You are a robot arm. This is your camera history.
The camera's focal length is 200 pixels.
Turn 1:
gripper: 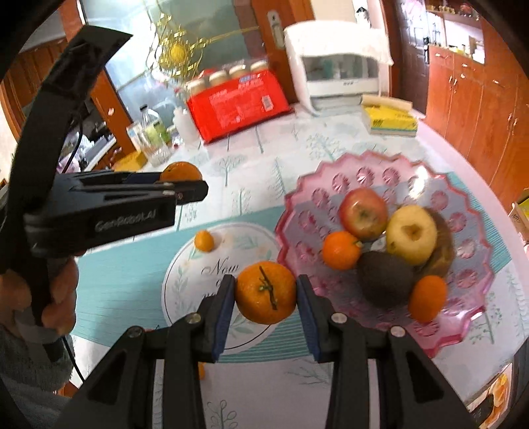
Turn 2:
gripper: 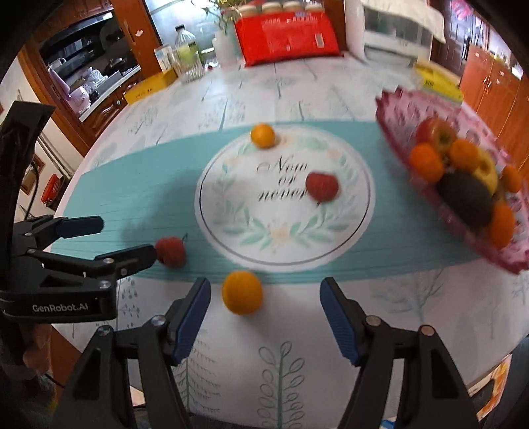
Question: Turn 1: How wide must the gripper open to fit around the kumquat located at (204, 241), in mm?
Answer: Around 32 millimetres across.

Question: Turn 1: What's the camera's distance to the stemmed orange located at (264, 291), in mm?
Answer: Looks like 106 millimetres.

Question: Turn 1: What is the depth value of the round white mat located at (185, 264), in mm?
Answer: It's roughly 303 millimetres from the lens.

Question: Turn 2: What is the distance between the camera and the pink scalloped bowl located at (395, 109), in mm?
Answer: Looks like 182 millimetres.

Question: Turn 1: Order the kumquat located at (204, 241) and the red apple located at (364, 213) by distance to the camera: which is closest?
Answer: Going with the red apple.

